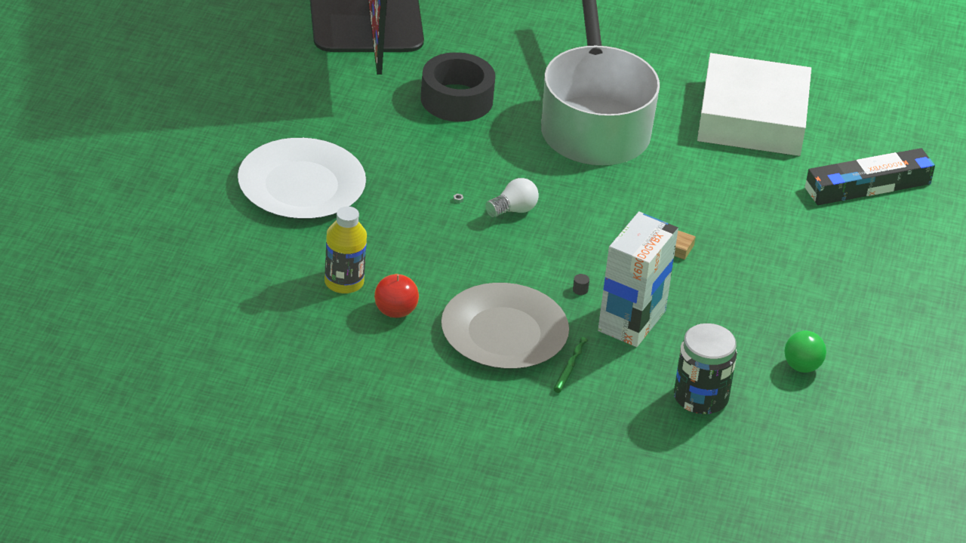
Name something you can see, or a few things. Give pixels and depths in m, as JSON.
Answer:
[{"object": "pot", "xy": [598, 100], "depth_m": 4.343}, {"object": "cap", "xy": [581, 284], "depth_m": 3.994}]

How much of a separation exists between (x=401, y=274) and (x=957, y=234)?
2.745 ft

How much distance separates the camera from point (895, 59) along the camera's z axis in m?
4.485

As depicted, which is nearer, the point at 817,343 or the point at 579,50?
the point at 817,343

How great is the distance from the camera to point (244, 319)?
3.918 meters

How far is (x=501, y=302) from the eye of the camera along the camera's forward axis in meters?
3.972

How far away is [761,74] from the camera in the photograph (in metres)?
4.338

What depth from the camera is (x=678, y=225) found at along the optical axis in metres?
4.137

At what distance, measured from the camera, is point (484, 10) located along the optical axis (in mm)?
4507

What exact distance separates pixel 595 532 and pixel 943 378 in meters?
0.588

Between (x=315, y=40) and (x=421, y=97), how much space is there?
20.9 centimetres

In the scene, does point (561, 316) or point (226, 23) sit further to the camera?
point (226, 23)

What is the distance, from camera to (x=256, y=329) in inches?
153.72

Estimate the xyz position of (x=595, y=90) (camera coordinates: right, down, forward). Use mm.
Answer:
(169, -275, 4342)

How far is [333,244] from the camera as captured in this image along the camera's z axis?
3923mm

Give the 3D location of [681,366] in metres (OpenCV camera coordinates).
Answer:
(0.264, 0.127, 3.807)

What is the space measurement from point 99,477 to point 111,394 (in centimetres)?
15.5

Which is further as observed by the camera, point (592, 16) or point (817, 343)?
point (592, 16)
